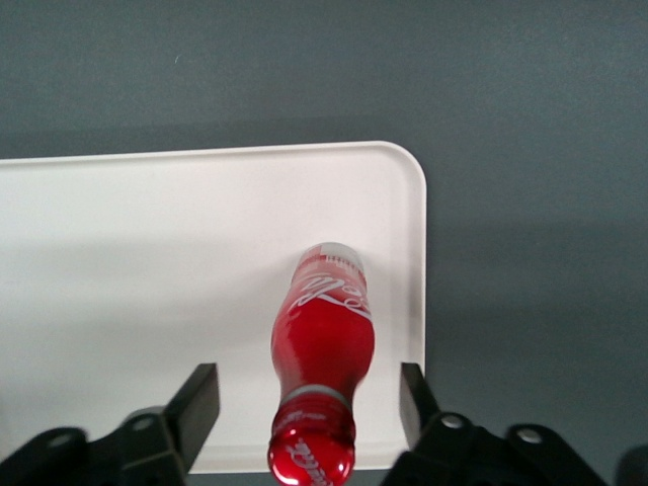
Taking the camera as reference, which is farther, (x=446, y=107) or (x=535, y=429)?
(x=446, y=107)

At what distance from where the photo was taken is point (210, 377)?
136 millimetres

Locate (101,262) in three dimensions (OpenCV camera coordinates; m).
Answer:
(-0.171, 0.014, 0.293)

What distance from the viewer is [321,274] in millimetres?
205

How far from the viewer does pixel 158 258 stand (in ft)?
0.957

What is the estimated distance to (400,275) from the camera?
293 mm

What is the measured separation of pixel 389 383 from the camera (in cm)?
31.3

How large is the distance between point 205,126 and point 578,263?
29.3cm

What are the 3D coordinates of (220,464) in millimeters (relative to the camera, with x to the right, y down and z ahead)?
(-91, 186, 326)

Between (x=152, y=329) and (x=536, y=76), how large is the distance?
1.103ft

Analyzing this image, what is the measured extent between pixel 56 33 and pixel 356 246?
0.821 feet

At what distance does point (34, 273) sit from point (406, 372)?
29.8 cm

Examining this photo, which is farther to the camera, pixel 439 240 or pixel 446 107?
pixel 439 240

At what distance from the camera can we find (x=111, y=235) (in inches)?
11.34

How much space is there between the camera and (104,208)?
0.930 feet

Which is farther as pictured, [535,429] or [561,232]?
[561,232]

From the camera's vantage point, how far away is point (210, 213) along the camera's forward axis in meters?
0.284

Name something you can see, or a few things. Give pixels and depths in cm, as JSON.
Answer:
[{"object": "coke bottle", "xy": [323, 355], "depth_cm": 14.0}]
